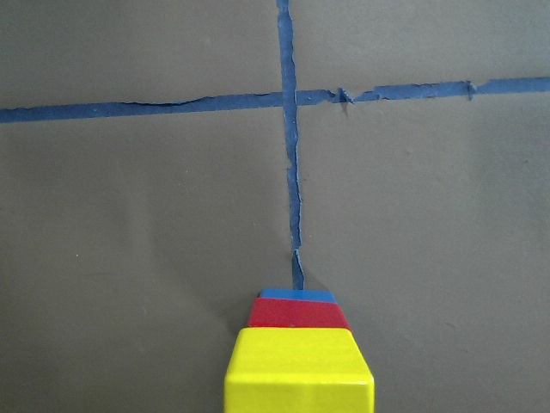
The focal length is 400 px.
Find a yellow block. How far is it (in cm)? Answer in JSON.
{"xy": [284, 370], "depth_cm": 15.7}
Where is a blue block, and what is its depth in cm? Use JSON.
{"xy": [270, 292], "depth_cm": 27.2}
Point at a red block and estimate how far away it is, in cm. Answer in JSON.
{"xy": [270, 311], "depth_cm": 22.9}
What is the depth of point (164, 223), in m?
0.281
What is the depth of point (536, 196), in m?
0.279
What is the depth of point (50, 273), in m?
0.283
